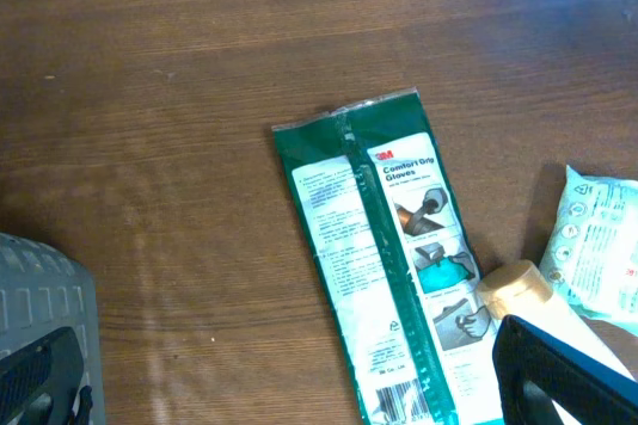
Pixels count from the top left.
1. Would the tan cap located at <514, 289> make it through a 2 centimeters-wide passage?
No.
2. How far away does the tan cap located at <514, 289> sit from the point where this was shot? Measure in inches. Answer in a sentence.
Relative to the camera, the tan cap located at <514, 289> sits at a depth of 11.6 inches.
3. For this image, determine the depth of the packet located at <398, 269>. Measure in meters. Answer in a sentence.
The z-distance from the camera to the packet located at <398, 269> is 0.329 meters.
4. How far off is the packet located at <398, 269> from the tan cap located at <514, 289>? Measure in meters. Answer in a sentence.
The packet located at <398, 269> lies at a distance from the tan cap located at <514, 289> of about 0.087 meters.
